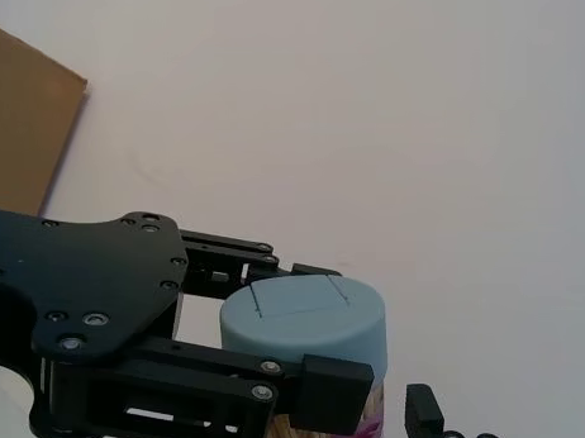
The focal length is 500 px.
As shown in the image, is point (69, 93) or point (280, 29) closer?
point (280, 29)

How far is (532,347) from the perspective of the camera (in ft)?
1.288

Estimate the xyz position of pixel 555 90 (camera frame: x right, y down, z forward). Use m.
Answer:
(0.221, -0.108, 0.424)

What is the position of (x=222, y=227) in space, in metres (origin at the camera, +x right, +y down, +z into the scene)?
(-0.084, 0.010, 0.595)

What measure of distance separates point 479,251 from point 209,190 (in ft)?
1.086

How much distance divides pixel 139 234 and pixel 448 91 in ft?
1.281

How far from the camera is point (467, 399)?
0.408 m

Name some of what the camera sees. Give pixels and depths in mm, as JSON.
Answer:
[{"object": "tub", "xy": [308, 329], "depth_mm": 135}]

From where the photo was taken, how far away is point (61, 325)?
111 millimetres

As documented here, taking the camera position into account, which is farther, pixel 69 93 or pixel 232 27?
pixel 69 93

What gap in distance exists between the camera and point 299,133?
22.24 inches

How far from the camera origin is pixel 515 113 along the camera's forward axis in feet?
1.442

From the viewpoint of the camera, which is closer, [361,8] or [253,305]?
[253,305]

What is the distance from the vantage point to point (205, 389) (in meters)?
0.108

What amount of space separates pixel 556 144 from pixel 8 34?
707 mm

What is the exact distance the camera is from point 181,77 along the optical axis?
69.1 centimetres

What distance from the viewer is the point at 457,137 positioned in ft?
1.524

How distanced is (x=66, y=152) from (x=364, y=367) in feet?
2.602
